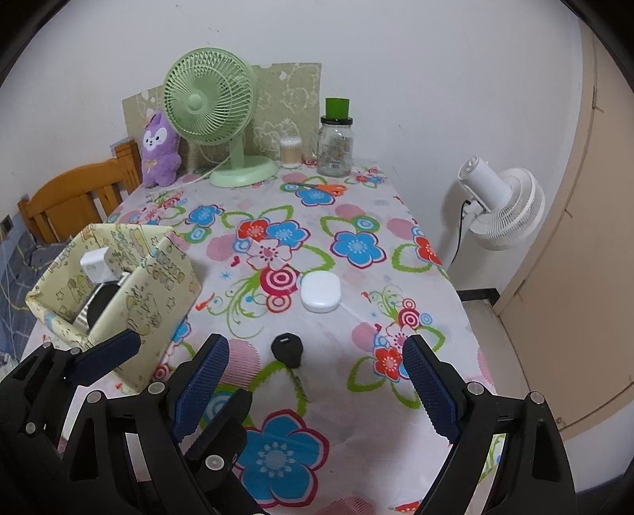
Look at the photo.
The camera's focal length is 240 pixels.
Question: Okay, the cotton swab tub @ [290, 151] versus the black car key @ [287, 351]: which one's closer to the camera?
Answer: black car key

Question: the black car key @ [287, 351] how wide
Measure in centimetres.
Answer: 3.3

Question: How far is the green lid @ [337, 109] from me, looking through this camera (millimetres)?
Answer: 432

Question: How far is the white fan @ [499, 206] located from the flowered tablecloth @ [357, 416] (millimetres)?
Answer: 663

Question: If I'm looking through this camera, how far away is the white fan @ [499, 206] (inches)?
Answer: 20.5

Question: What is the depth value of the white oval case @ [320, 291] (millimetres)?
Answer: 268

